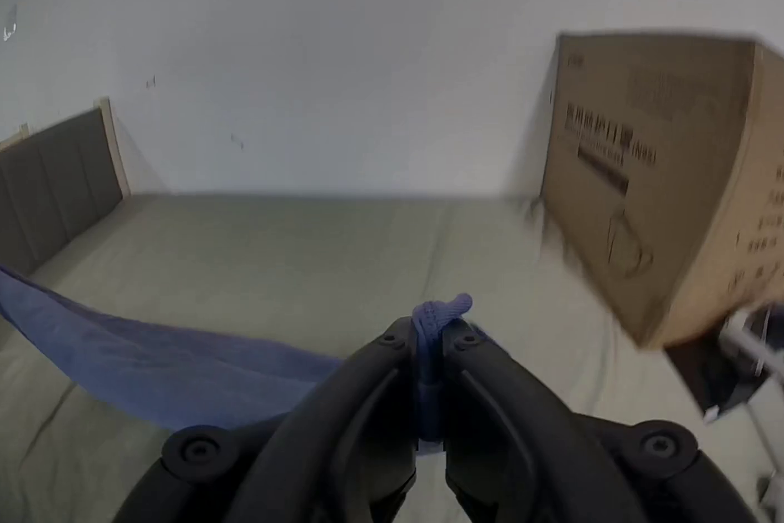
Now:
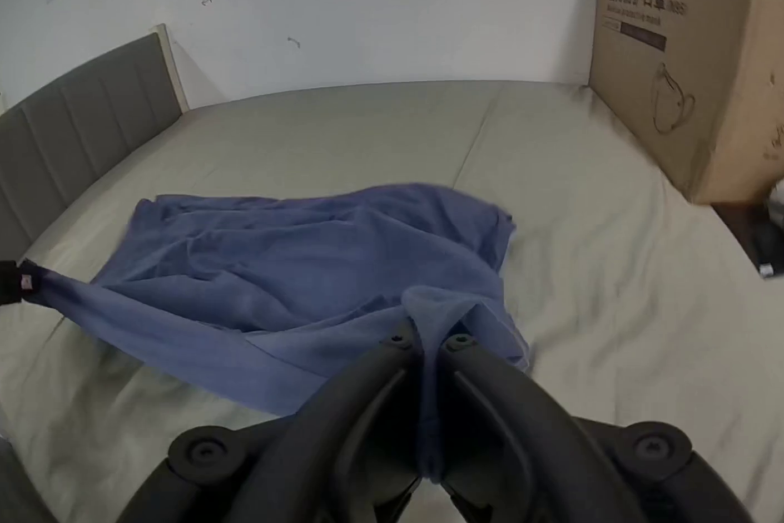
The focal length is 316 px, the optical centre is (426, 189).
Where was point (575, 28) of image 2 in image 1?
[529, 141]
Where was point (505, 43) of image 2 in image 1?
[457, 158]
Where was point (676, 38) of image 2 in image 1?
[641, 184]
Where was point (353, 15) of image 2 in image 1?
[300, 121]
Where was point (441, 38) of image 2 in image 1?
[391, 151]
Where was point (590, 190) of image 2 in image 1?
[542, 357]
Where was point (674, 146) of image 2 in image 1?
[628, 293]
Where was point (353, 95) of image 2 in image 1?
[297, 212]
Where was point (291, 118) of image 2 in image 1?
[232, 240]
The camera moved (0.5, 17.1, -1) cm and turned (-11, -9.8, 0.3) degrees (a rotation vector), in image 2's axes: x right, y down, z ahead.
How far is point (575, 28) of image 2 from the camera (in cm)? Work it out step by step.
Same point in image 1: (529, 141)
Lens distortion: too large to triangulate
Estimated depth ≈ 79.2 cm
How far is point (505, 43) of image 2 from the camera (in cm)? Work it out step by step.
Same point in image 1: (457, 158)
Lens distortion: too large to triangulate
Estimated depth ≈ 84.9 cm
